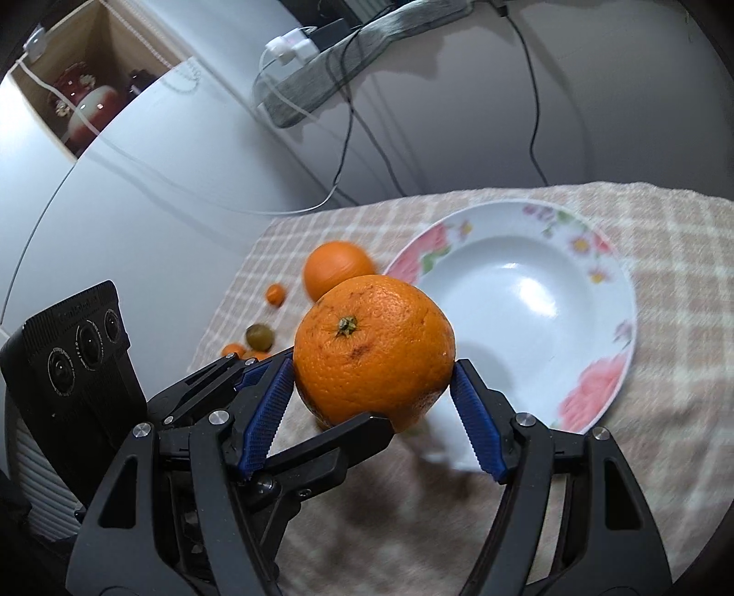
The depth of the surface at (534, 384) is 14 centimeters.
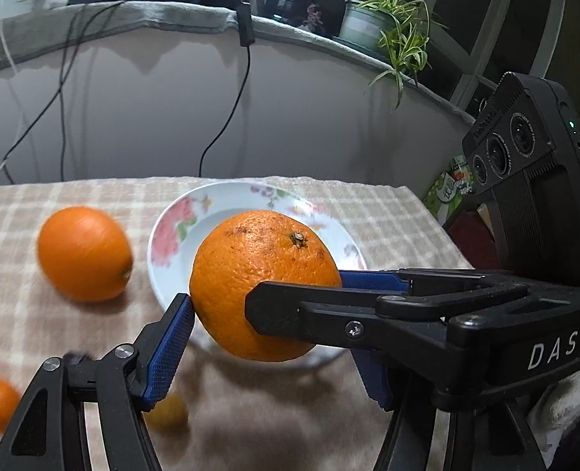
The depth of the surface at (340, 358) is 20 centimeters.
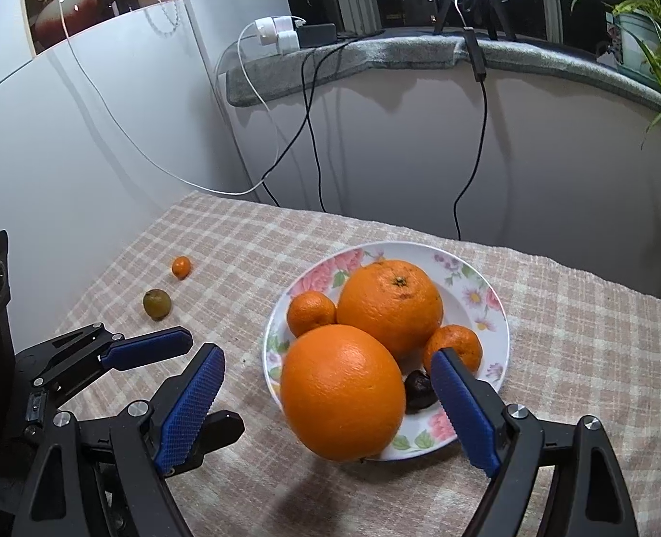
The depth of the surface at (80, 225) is 35 centimeters.
